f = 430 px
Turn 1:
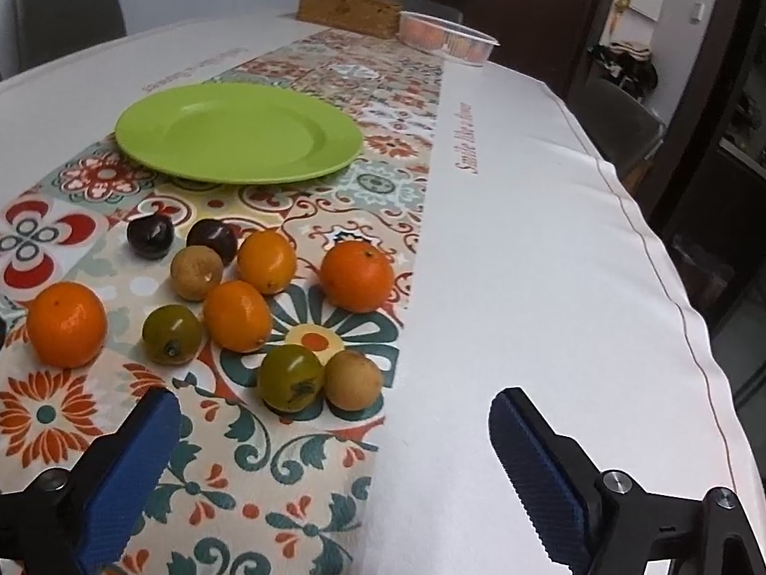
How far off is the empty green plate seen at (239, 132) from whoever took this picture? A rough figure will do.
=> about 375 mm
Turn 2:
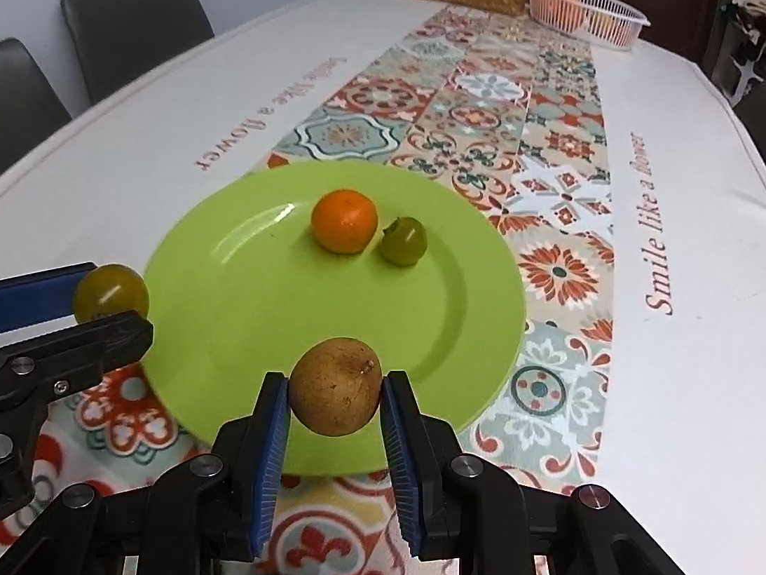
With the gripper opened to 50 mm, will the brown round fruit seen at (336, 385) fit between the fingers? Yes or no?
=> yes
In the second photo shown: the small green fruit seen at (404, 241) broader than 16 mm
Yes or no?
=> yes
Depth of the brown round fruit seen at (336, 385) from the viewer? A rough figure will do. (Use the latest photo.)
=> about 108 mm
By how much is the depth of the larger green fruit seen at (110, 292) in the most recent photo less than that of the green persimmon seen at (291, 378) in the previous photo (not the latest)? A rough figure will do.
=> 41 mm
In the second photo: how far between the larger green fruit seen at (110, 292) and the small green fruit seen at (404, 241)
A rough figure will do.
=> about 166 mm
